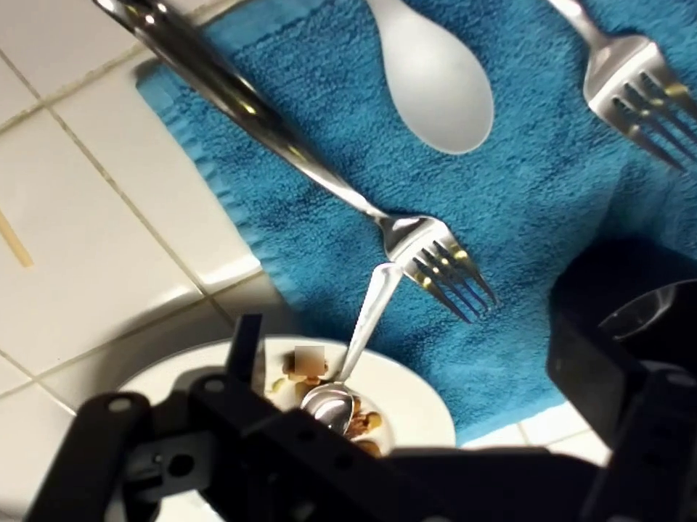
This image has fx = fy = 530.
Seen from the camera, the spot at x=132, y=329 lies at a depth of 265 mm.
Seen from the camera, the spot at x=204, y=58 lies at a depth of 186 mm.
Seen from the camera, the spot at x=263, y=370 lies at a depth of 144 mm.
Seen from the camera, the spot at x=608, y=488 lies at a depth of 78 mm.
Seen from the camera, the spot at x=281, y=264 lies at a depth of 249 mm.
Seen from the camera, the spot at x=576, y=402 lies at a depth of 149 mm.
